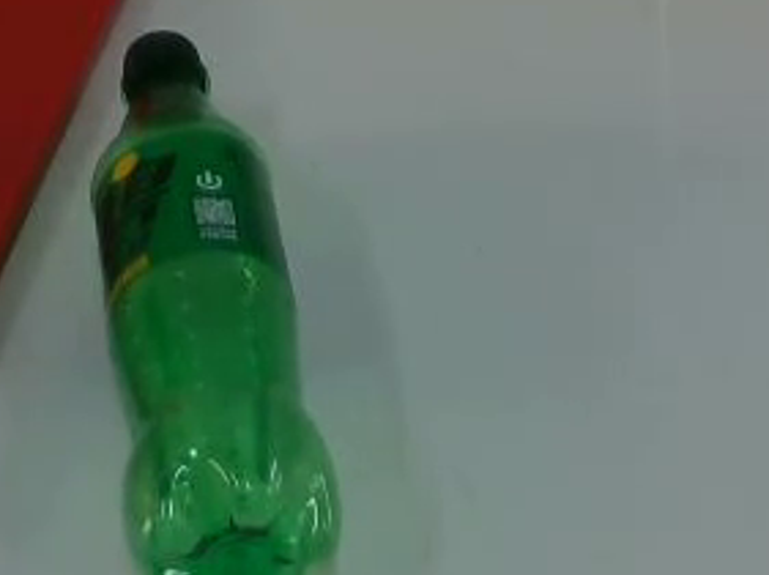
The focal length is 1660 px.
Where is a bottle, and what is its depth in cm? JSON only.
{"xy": [233, 499], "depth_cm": 45.7}
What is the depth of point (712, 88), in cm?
64.9
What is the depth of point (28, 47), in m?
0.664
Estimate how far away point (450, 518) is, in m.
0.510
